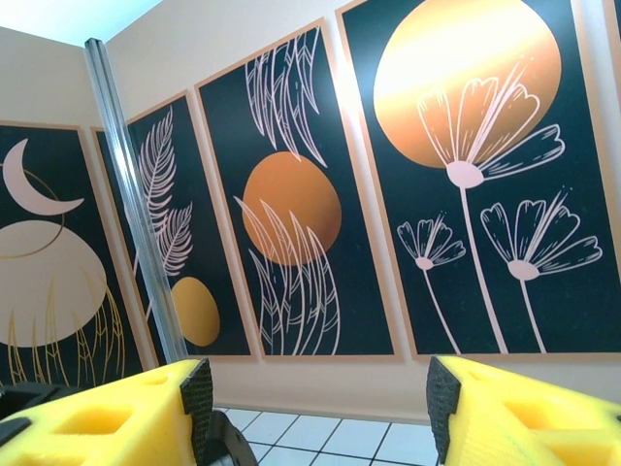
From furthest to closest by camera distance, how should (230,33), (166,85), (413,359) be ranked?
1. (166,85)
2. (230,33)
3. (413,359)

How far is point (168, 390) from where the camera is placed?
0.07 meters

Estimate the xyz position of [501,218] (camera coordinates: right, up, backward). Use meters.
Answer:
(0.292, 0.028, -0.584)

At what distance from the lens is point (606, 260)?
0.53m

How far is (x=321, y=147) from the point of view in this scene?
0.71m

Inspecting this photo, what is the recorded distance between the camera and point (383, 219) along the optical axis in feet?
2.22

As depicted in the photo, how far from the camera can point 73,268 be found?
0.83 m

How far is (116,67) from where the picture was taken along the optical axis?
0.94 meters

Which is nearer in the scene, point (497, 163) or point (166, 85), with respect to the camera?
point (497, 163)

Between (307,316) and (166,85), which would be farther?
(166,85)

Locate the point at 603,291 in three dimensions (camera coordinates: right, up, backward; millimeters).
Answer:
(415, -77, -537)

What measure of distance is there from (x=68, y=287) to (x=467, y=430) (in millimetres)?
929

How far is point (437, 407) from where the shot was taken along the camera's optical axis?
8.7 centimetres

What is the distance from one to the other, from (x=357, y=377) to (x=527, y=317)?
0.33 meters

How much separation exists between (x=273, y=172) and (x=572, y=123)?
0.50 m

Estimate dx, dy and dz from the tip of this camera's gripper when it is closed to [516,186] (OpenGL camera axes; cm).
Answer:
(30.5, 10.9, -47.3)

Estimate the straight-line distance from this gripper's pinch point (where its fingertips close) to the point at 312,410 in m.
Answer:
0.79

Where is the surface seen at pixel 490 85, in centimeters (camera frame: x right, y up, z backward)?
(26.5, 22.2, -55.9)

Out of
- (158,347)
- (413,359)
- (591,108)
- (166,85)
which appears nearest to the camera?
(591,108)

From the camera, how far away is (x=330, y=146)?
0.70 metres

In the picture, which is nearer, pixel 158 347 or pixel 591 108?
pixel 591 108

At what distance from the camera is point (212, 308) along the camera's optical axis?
36.35 inches

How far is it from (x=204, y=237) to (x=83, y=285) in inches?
11.08

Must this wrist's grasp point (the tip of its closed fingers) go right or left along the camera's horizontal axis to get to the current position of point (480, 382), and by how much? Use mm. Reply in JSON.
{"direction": "right", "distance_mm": 31}

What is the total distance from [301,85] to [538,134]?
1.319 feet

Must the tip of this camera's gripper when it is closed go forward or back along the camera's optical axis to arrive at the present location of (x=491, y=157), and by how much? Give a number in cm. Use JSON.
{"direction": "forward", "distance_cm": 48.3}

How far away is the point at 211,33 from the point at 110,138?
1.219 feet
